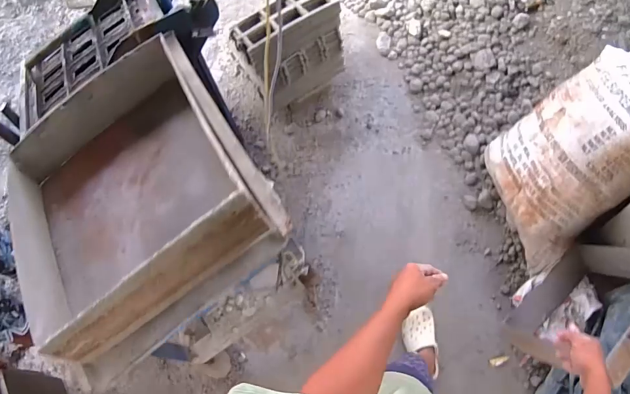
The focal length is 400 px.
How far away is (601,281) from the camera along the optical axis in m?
1.216

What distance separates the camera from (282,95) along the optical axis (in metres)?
1.638

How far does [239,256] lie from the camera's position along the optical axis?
64.0 cm

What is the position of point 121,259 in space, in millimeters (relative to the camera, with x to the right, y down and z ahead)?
(-377, 110, 699)

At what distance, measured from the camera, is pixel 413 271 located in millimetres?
599

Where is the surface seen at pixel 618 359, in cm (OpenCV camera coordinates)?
(75.4, 42.8, 75.4)

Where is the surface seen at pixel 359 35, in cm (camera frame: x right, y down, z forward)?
(19.2, -81.9, 192.9)

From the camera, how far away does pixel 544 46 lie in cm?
143.4

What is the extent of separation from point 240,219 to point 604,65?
1182 mm

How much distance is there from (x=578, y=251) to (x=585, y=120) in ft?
1.685

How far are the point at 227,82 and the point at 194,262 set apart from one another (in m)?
1.494

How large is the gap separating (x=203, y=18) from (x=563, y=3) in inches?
56.36

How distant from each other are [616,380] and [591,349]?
1.499 feet

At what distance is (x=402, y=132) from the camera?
5.413 ft

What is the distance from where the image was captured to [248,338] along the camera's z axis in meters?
1.372

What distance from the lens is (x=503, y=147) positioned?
123.5cm

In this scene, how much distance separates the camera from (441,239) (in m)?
1.432
